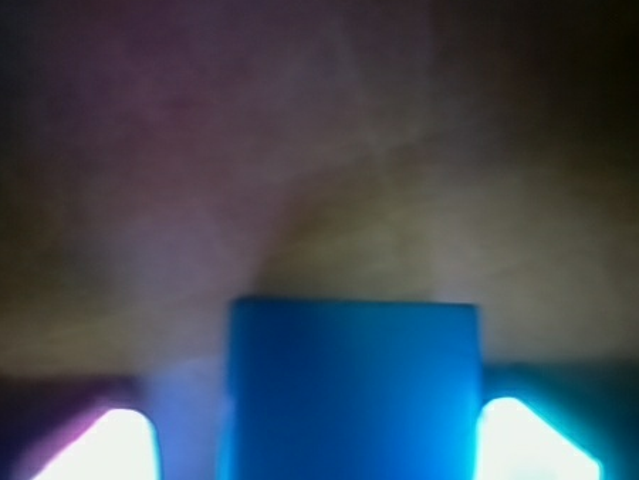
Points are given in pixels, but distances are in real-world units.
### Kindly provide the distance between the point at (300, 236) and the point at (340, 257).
0.3in

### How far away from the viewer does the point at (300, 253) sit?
3.2in

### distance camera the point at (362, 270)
3.3in

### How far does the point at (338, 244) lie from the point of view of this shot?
3.3in

